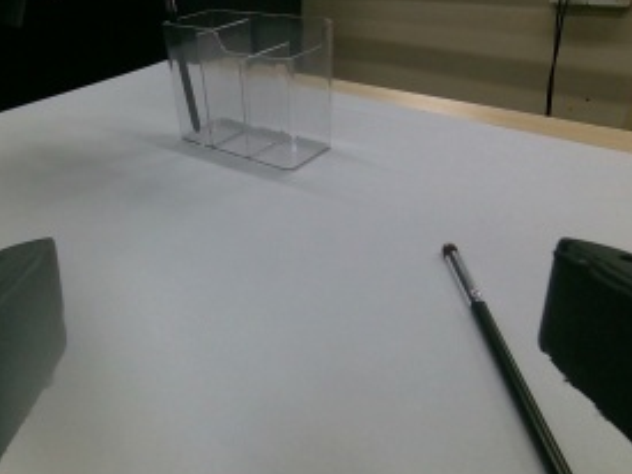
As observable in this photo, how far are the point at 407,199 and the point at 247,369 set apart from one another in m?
0.174

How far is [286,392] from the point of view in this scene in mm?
209

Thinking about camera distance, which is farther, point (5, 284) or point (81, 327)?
point (81, 327)

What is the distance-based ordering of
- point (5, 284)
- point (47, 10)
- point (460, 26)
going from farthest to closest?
point (460, 26) > point (47, 10) > point (5, 284)

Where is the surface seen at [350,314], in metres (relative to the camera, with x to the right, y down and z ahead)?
(0.016, 0.037, 0.249)

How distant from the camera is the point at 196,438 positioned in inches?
7.49

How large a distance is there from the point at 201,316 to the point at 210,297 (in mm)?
14

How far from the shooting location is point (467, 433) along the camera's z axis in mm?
195

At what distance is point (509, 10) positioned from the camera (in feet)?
4.504

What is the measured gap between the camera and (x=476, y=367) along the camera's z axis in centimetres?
22.1

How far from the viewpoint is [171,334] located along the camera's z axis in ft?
0.772

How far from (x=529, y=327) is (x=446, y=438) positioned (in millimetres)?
77

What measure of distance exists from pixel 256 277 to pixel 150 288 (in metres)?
0.058

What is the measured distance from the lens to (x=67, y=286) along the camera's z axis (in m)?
0.266

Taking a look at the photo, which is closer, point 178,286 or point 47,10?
point 178,286

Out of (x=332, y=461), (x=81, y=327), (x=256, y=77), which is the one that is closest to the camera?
(x=332, y=461)

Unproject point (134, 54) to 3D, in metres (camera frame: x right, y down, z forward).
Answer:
(-0.375, -0.378, 0.984)

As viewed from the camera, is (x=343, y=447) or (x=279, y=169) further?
(x=279, y=169)

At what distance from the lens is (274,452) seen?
0.186 metres

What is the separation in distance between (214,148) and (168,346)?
8.75 inches

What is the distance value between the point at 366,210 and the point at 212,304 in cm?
12.6

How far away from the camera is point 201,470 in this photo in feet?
0.588

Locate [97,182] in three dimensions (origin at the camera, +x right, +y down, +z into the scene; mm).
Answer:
(-169, -42, 369)
